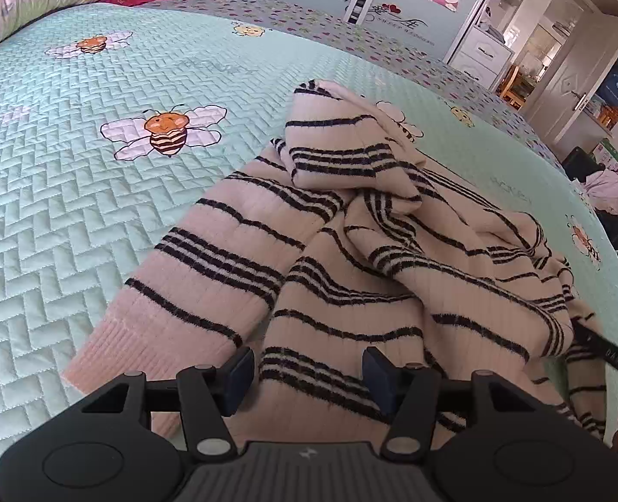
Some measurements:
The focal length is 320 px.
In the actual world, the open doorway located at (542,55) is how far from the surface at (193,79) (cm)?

~581.7 cm

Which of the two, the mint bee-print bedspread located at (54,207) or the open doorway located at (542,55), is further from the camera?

The open doorway

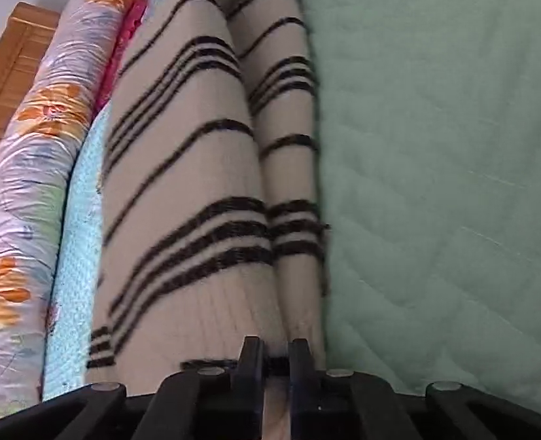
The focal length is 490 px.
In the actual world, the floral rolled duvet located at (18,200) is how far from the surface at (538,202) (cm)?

~116.6 cm

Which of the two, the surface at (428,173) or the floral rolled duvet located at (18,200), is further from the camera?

The floral rolled duvet located at (18,200)

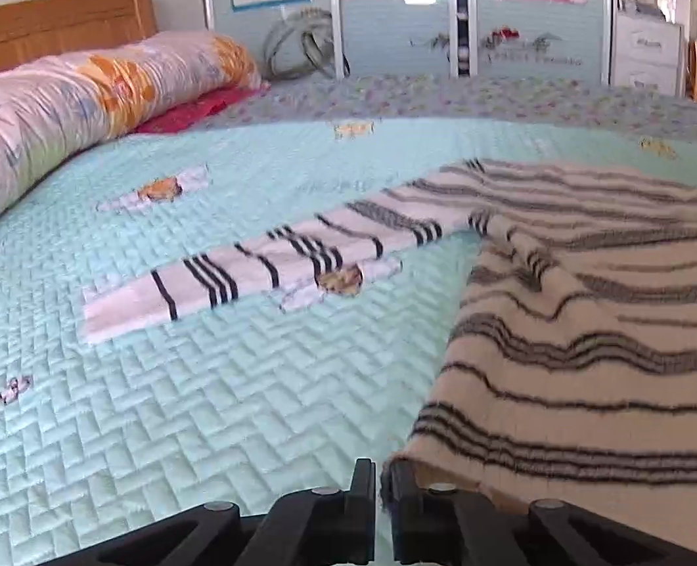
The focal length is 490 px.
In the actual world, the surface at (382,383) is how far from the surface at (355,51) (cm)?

~240.8 cm

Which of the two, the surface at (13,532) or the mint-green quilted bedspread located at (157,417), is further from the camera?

The mint-green quilted bedspread located at (157,417)

